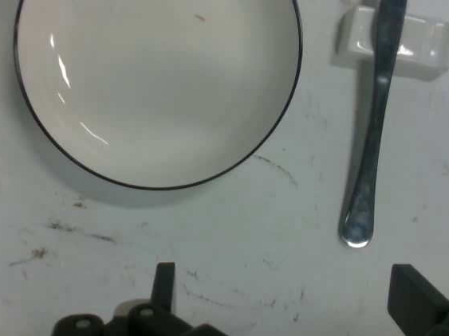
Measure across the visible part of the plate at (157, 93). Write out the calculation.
Real size ≈ 16.7 cm
Opposite edges: (24, 94), (292, 94)
Size in pixels = 292 - 24 = 268 px
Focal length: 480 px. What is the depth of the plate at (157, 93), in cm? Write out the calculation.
Depth = focal length * real size / size in pixels = 480 * 16.7 / 268 = 29.9 cm
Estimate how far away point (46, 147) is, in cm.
33.0
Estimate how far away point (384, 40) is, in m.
0.31
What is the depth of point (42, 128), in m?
0.30
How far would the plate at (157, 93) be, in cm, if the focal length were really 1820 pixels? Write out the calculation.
Depth = focal length * real size / size in pixels = 1820 * 16.7 / 268 = 113.4 cm
